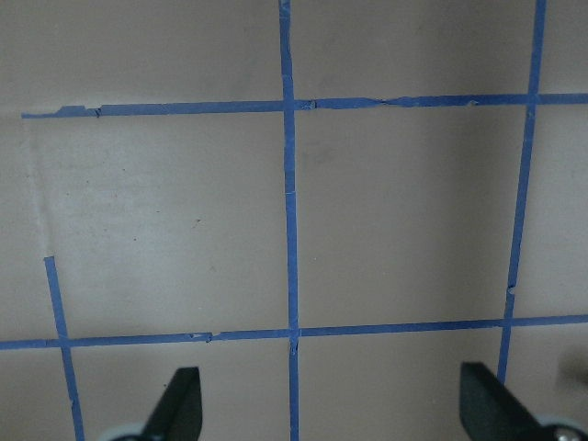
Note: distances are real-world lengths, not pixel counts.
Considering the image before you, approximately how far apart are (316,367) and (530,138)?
1.086 feet

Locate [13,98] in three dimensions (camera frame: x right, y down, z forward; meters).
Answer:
(-0.261, -0.114, 0.393)

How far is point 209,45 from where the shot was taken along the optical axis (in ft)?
1.27

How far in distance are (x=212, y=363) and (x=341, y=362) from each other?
0.472ft

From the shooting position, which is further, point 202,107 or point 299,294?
point 299,294

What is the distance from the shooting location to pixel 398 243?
448 mm

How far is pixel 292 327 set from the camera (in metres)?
0.47

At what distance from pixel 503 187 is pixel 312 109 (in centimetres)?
21.1

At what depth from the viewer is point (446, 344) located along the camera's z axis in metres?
0.48

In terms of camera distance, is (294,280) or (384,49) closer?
(384,49)

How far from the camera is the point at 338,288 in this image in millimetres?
458

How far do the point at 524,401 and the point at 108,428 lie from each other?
0.49 m

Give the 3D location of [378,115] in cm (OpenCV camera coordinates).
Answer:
(8.0, -10.3, 41.2)

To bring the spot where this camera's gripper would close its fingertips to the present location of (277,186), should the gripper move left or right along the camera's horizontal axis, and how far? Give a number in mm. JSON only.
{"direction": "left", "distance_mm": 30}

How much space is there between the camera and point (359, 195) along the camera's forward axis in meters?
0.43

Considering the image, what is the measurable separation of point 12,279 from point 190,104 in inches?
10.22

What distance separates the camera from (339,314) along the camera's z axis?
0.47 m

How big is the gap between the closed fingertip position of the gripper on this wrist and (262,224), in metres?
0.28

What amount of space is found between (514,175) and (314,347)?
0.913 feet

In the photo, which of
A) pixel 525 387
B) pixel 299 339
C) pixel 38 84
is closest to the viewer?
pixel 38 84

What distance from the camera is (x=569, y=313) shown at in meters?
0.48

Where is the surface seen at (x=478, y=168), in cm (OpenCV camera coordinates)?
(18.5, -5.4, 43.1)

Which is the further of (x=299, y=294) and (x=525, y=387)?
(x=525, y=387)

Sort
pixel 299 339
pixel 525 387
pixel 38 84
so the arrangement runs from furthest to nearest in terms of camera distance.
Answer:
pixel 525 387, pixel 299 339, pixel 38 84

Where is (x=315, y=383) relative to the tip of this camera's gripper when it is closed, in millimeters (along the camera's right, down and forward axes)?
(11, 127, 326)

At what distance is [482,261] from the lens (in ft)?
1.50

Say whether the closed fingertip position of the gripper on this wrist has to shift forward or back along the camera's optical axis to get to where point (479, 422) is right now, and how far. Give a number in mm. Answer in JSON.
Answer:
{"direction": "back", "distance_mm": 32}
